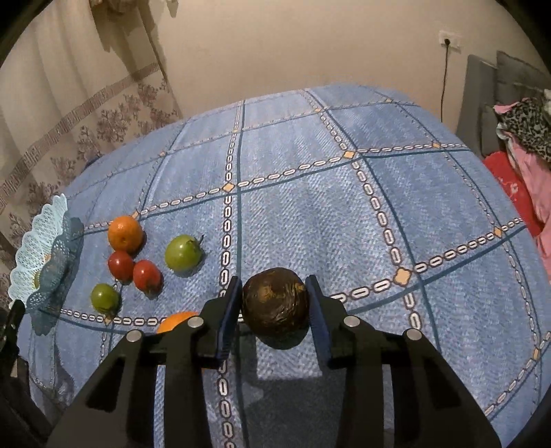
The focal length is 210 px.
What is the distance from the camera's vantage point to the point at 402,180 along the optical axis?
0.548ft

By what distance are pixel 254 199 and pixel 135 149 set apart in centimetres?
34.0

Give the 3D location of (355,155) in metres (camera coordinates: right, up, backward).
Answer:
(0.083, 0.072, -0.195)

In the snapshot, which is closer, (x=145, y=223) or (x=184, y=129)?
(x=145, y=223)

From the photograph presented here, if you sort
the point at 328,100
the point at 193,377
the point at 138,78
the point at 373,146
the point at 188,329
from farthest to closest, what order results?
the point at 138,78 > the point at 328,100 > the point at 373,146 > the point at 188,329 > the point at 193,377

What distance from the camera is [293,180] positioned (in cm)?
19.7

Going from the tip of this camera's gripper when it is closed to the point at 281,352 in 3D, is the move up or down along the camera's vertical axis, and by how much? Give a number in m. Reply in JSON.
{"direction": "down", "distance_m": 0.040}

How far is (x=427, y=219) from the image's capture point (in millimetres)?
138

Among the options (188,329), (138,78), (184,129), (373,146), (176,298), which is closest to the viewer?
(188,329)

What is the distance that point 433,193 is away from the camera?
151 mm

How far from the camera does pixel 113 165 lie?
1.079 feet

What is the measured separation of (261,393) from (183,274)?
4.34 inches

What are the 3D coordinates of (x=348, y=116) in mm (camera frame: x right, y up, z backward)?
(101, 149, -247)

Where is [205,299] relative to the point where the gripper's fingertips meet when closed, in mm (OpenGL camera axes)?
(-51, -17, -16)

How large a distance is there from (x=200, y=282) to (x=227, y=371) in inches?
2.79

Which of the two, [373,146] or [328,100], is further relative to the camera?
[328,100]

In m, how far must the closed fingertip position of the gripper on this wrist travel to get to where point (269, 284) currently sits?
0.026

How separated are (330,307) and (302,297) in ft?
0.062

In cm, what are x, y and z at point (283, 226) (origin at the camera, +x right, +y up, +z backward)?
(0.8, 0.0, -17.0)

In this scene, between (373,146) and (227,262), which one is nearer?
(227,262)

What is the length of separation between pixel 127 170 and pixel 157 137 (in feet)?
0.368

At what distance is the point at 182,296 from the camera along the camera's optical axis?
149mm

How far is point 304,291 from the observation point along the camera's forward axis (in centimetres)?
10.3

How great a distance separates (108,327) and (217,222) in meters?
0.154

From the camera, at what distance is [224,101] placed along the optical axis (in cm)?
91.3

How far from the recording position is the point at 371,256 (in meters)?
0.137

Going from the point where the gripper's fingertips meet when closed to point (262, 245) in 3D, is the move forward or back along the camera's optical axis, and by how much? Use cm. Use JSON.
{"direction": "forward", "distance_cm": 3.4}
